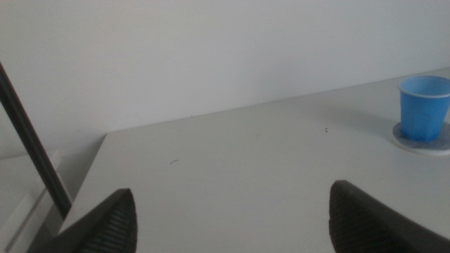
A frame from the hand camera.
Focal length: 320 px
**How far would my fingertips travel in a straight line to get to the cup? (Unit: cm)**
44.8

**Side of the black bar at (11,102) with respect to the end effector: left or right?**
left

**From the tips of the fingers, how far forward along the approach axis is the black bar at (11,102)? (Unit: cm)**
29.0

